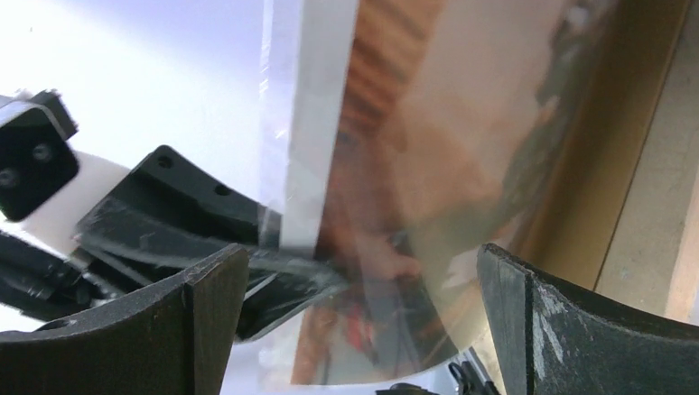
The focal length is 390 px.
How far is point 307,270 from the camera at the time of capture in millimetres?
179

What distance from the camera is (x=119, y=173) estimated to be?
204mm

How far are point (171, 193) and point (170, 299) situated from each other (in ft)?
0.403

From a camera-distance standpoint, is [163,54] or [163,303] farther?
[163,54]

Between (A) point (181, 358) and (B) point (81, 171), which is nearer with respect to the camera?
(A) point (181, 358)

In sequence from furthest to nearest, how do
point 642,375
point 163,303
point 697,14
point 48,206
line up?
point 697,14, point 48,206, point 163,303, point 642,375

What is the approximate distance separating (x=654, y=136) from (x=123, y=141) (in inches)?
28.93

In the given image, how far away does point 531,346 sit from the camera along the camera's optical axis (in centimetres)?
9.9

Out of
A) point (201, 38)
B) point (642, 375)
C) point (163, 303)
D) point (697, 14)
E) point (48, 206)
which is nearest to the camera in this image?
point (642, 375)

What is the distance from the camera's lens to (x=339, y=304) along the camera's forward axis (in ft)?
0.716

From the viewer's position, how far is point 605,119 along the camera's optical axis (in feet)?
0.916

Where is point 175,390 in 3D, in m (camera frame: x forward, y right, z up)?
(0.093, -0.041, -0.046)

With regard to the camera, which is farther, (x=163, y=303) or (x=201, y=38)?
(x=201, y=38)

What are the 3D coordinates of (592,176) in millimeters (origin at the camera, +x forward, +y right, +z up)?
(293, 187, 16)

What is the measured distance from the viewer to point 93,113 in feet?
2.220

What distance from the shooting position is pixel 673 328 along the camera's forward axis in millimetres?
66

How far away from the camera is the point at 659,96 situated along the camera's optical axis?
23.3 centimetres

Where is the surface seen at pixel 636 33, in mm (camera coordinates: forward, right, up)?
(253, 190, 109)

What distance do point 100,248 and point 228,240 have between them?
0.184ft

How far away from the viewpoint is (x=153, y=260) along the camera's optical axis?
0.180 metres

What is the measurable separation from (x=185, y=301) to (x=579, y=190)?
1.021 feet

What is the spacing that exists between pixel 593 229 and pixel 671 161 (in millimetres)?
80

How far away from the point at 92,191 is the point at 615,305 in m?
0.218
